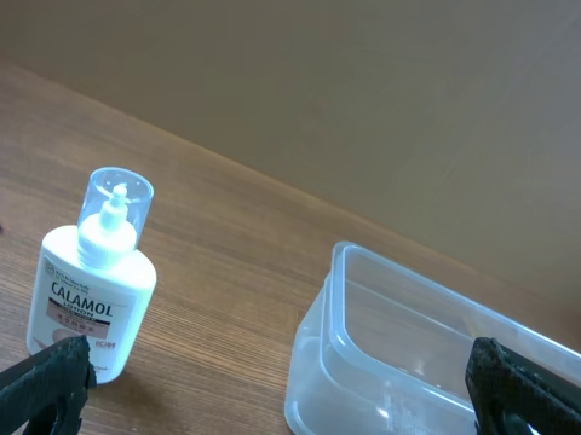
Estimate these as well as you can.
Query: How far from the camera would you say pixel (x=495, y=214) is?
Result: Its depth is about 654 millimetres.
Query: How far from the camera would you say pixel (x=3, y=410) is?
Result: Its depth is about 65 millimetres.
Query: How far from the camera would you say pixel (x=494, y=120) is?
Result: Its depth is about 573 millimetres.
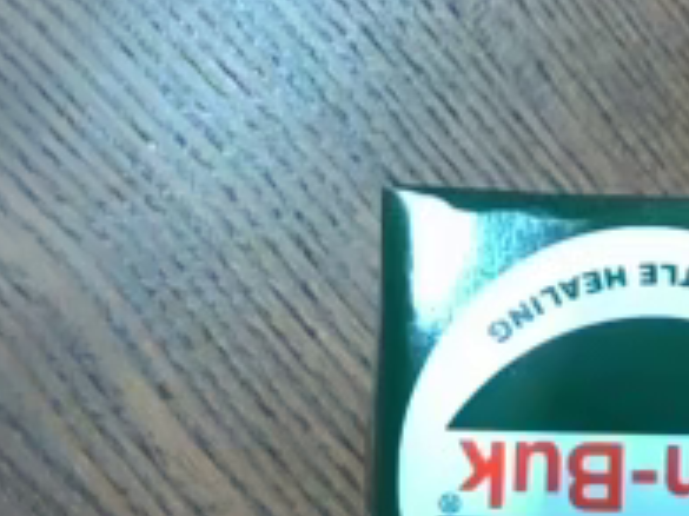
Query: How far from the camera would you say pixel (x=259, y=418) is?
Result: Its depth is about 158 millimetres.
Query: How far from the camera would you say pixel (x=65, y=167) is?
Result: Its depth is about 161 millimetres.
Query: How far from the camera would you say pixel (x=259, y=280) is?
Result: Its depth is about 158 millimetres.
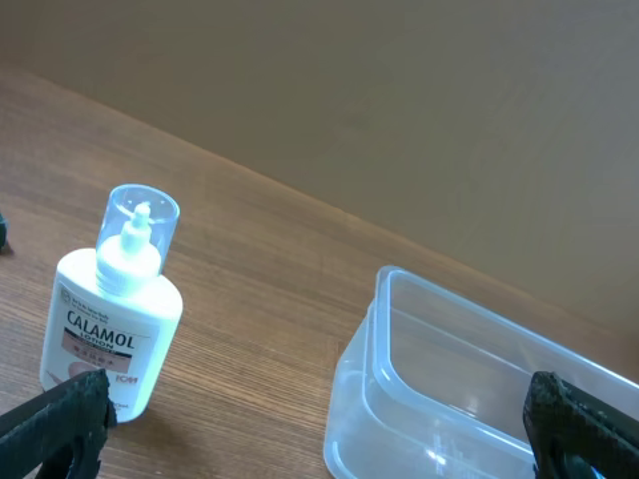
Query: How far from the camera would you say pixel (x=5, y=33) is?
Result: Its depth is about 532 millimetres.
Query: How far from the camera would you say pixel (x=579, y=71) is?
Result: Its depth is about 527 millimetres.
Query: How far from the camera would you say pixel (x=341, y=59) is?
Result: Its depth is about 532 millimetres.
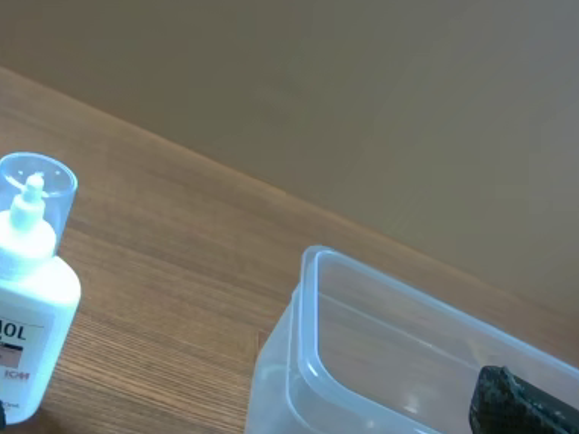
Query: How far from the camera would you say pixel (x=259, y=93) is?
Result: Its depth is about 578 millimetres.
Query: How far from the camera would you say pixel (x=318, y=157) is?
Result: Its depth is about 623 millimetres.
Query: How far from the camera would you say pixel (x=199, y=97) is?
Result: Its depth is about 575 millimetres.
